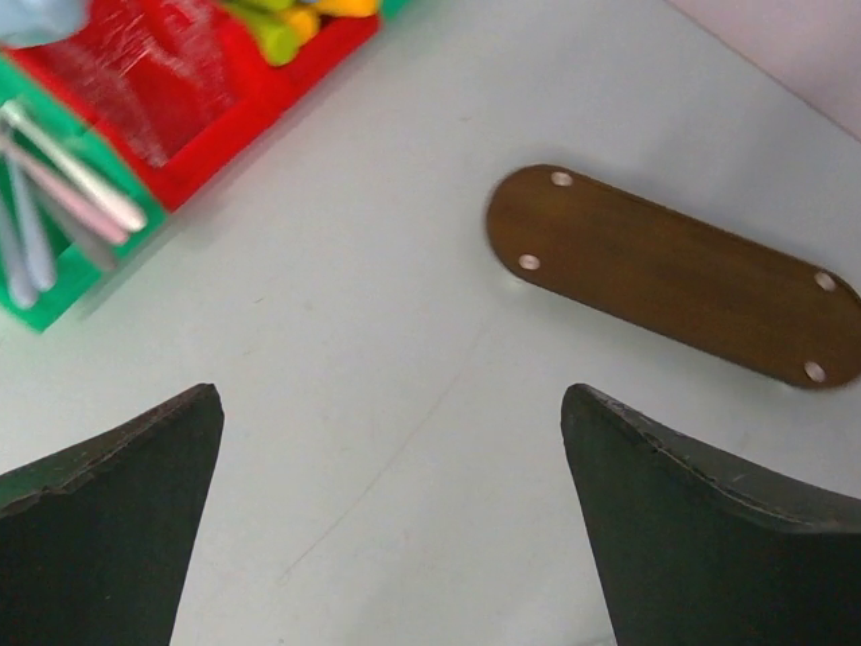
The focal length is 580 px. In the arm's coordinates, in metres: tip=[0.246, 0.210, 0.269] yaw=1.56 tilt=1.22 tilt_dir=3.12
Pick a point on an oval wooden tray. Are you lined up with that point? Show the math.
Oval wooden tray: pixel (724, 295)
Where the gripper would land if it went straight down: (377, 474)
Gap right in the picture ≈ 0.257 m
Gap up in the picture ≈ 0.130 m
Picture right, in the arm's axes = (cos(yaw), sin(yaw)) = (cos(1.56), sin(1.56)) = (0.011, 1.000)
Picture up, in the arm's axes = (-sin(yaw), cos(yaw)) = (-1.000, 0.011)
Move = gap right × picture right + gap up × picture up = 0.257 × (0.011, 1.000) + 0.130 × (-1.000, 0.011) = (-0.127, 0.258) m
Target = tip + move = (0.246, 0.210) + (-0.127, 0.258) = (0.119, 0.468) m
Length of the move = √((-0.127)² + 0.258²) = 0.288 m
Lined up (within 0.02 m)? 0.288 ≥ 0.02, so no
